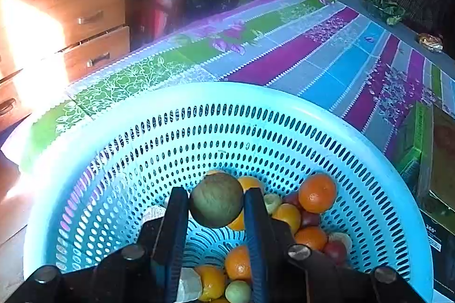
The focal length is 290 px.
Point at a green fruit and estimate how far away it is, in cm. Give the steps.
Location: (216, 206)
Endpoints: (196, 221), (237, 179)
Size in pixels = sqrt((237 - 196)^2 + (221 - 179)^2) = 59 px
Actual size: about 2.5 cm
Distance = focal length * actual size / size in pixels = 290 * 2.5 / 59 = 12.3 cm
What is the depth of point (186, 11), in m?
1.30
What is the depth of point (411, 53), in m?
0.82
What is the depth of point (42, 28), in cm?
83.5
